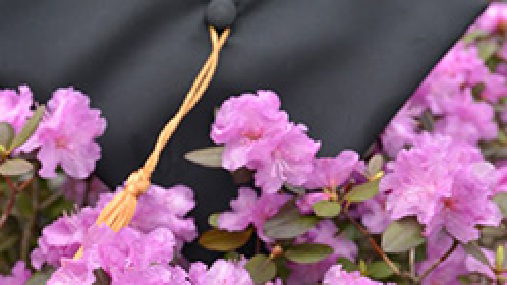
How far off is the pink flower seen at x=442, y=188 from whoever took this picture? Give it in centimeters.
60.1 centimeters.
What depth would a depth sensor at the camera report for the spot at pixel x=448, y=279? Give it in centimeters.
69.8 centimeters.
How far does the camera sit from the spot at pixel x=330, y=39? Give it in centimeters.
71.1 centimeters.
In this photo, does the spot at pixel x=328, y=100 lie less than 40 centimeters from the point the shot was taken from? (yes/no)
No.
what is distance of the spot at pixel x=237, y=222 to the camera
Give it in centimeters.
65.4 centimeters.
